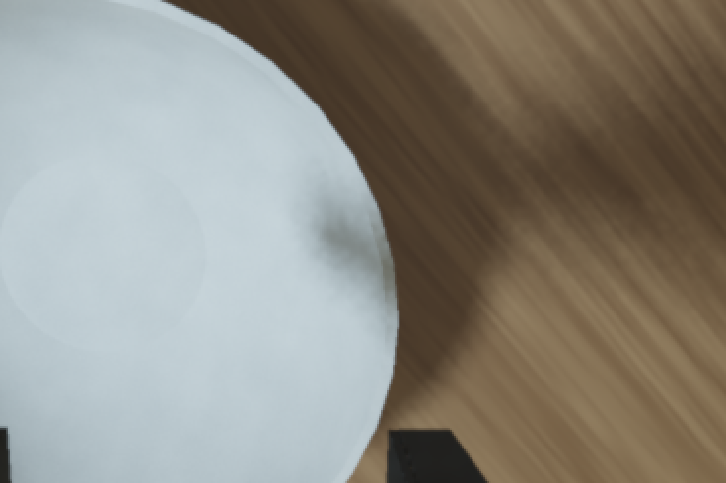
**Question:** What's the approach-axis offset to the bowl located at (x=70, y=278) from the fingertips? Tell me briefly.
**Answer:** 13.7 cm.

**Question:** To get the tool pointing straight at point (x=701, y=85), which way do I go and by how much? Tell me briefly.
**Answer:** It needs 16.5 cm to the right and 6.0 cm up.

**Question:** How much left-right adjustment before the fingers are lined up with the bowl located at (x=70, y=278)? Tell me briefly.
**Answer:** Maybe 5.6 cm to the left.

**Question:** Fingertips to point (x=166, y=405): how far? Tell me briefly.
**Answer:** My estimate: 14.1 cm.

